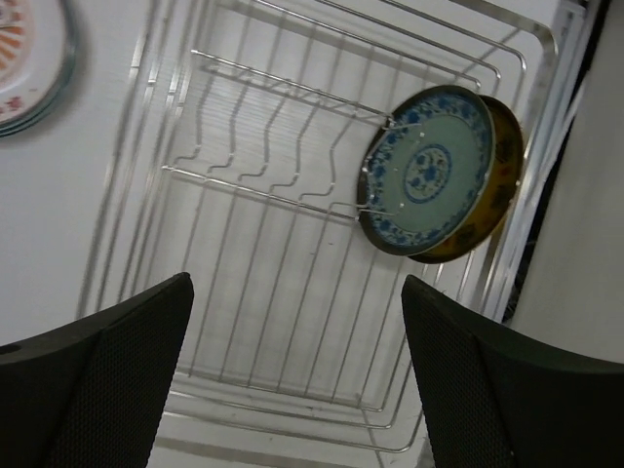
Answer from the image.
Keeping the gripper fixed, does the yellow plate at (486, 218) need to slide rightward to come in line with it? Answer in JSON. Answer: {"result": false}
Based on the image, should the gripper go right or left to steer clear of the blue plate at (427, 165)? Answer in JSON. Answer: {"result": "left"}
